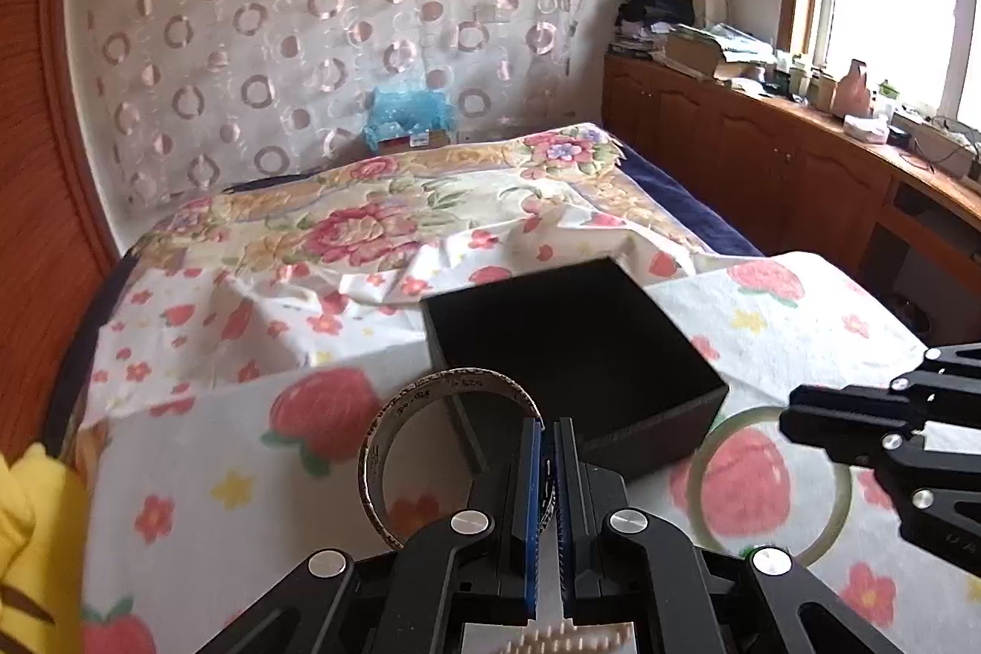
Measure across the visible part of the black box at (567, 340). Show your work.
True span: about 15.5 cm
Edge pixels: (480, 286), (708, 429)
Span in the image = sqrt((708 - 480)^2 + (429 - 286)^2) = 269 px
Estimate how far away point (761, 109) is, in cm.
133.9
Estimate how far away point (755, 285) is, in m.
0.389
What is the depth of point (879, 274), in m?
1.281
